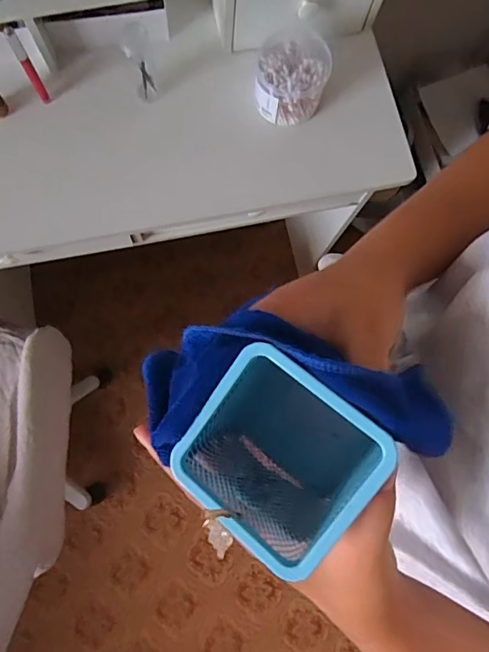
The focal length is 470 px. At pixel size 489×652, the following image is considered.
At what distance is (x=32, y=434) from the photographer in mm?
745

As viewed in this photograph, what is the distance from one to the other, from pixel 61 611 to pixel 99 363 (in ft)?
2.162

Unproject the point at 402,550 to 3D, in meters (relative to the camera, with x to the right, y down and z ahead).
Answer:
(0.115, 0.164, 0.370)

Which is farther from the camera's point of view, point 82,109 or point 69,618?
point 69,618

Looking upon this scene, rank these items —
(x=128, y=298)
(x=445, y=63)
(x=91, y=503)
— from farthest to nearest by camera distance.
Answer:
1. (x=128, y=298)
2. (x=91, y=503)
3. (x=445, y=63)

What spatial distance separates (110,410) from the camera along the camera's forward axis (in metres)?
1.349

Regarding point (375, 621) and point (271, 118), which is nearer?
point (375, 621)

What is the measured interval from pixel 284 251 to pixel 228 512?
1363 mm

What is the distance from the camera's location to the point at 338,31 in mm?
679

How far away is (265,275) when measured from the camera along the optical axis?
1587 mm

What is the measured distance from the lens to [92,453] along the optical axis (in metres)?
1.305

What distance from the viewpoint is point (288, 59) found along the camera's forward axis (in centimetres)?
62.5

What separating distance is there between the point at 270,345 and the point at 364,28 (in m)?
0.672

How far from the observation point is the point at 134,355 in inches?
60.83

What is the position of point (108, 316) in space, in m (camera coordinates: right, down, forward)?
(-0.431, -0.031, 1.463)

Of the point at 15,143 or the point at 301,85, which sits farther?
the point at 15,143

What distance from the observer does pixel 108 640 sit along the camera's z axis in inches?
49.73

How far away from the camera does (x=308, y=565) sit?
0.212 metres

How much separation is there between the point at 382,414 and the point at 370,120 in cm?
62.2

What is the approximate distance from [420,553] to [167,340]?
50.95 inches

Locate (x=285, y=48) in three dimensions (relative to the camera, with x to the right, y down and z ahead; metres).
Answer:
(0.056, -0.386, 0.632)

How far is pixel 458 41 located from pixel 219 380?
3.797 ft

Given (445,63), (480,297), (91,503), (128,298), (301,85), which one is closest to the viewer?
(480,297)
